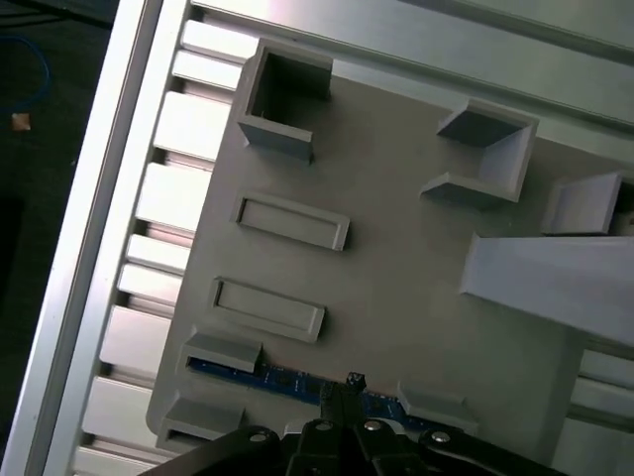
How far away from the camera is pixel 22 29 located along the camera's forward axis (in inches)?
40.30

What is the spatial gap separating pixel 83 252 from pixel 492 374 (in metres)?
0.230

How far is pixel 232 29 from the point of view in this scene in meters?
0.214

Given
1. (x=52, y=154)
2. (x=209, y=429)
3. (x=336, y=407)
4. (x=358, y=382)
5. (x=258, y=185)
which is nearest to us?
(x=336, y=407)

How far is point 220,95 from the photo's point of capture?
0.213 m

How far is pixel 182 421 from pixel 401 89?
7.91 inches

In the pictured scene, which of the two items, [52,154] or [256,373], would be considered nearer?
[256,373]

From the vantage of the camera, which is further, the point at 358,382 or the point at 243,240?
the point at 243,240

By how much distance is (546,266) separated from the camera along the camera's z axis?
138 millimetres

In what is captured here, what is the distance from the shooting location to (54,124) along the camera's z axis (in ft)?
3.355

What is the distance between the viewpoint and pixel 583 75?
0.700 feet

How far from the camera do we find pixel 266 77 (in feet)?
0.581

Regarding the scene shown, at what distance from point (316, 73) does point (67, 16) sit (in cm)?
108.2

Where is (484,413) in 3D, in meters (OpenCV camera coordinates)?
(0.091, 0.091, 0.210)

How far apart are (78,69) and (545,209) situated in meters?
1.189

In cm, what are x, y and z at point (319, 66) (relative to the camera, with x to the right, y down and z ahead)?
(0.2, -7.6, 16.9)

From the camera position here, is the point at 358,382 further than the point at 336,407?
Yes

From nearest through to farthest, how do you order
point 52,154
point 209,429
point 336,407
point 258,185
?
1. point 336,407
2. point 209,429
3. point 258,185
4. point 52,154

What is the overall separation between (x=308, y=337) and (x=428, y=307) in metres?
0.066

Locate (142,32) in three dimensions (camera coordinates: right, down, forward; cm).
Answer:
(-9.4, -11.4, 21.0)

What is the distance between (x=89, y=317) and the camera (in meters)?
0.210

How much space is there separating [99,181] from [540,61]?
0.248 m

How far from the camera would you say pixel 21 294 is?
3.352 feet
